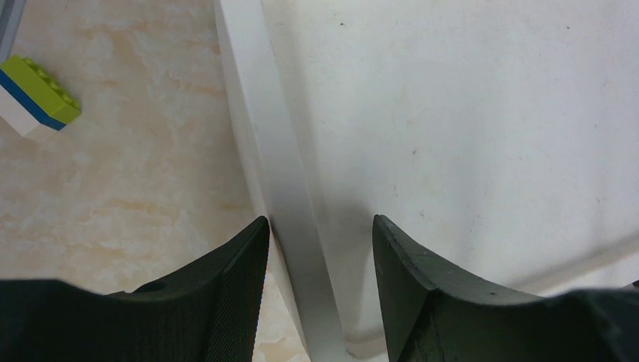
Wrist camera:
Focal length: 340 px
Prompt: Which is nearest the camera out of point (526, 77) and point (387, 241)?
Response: Point (387, 241) sits closer.

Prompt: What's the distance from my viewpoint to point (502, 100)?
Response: That's 170 mm.

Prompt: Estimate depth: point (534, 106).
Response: Maybe 174 mm.

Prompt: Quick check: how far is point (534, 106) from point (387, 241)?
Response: Looks like 124 mm.

